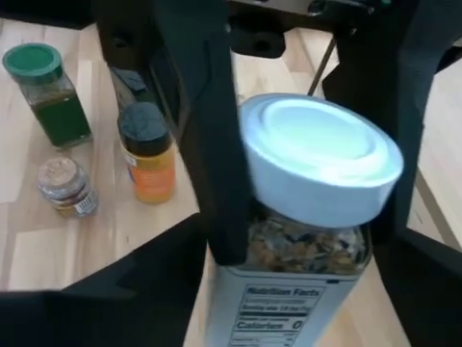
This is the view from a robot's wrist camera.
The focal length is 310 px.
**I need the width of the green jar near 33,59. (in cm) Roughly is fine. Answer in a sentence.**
In reality, the green jar near 33,59 is 4 centimetres wide.

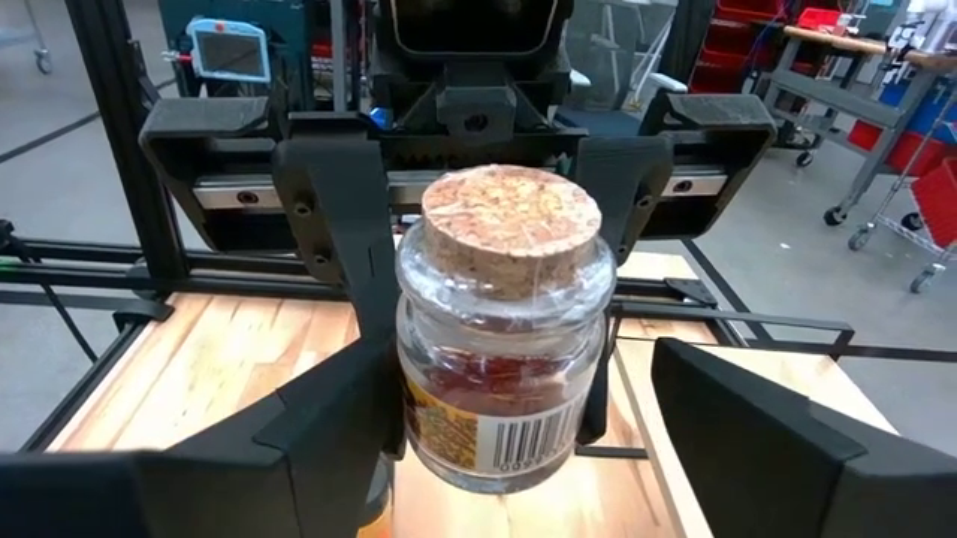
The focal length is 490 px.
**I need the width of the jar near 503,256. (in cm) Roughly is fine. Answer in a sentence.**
In reality, the jar near 503,256 is 4 centimetres wide.

